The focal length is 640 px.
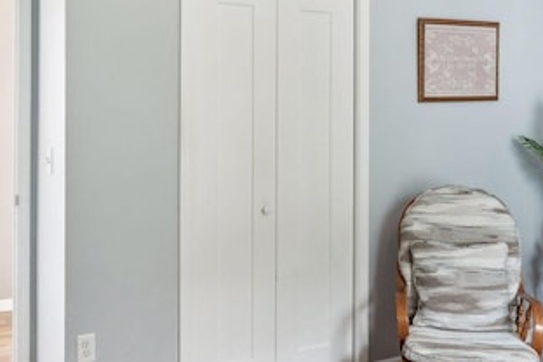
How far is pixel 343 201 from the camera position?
10.9 feet

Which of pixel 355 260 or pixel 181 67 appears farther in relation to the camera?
pixel 355 260

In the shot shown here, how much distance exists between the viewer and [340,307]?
11.1ft

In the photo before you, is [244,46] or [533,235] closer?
[244,46]

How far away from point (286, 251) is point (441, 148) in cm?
109

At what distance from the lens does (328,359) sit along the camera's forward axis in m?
3.38

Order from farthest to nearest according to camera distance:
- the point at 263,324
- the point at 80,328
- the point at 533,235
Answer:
the point at 533,235, the point at 263,324, the point at 80,328

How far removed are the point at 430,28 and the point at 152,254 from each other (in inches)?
75.5

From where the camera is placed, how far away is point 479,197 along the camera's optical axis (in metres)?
3.29

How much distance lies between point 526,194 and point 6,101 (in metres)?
3.60

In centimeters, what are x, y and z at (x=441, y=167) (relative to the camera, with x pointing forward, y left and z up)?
(360, -95, 8)

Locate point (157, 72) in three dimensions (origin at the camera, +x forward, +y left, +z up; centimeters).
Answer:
(277, 50, 48)

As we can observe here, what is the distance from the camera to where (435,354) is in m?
2.63

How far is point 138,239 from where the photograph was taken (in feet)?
9.15

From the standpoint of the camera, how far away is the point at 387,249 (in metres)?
3.47

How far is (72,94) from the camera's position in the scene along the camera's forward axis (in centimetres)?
260

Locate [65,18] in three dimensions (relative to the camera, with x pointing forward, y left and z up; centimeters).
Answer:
(255, 83, 66)

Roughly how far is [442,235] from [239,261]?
100 cm

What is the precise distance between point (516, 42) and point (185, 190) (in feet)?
7.39

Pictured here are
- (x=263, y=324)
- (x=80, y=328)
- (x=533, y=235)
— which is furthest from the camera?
(x=533, y=235)

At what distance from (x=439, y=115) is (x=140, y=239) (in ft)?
5.90

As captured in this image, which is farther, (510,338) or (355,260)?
(355,260)

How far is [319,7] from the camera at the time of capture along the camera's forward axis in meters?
3.17
